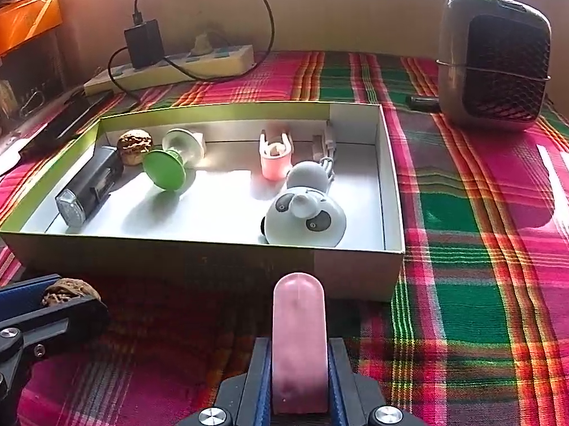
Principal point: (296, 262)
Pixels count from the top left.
Q1. Where would the pink ear hook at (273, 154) be in the camera's coordinate system (x right, y down, z forward)? Give x, y, z in m.
A1. [-0.014, -0.073, 0.229]

Q2. Find the pink clip-like bar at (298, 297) in the camera frame (x right, y down, z forward) and report its coordinates in m.
A2. [0.001, 0.012, 0.118]

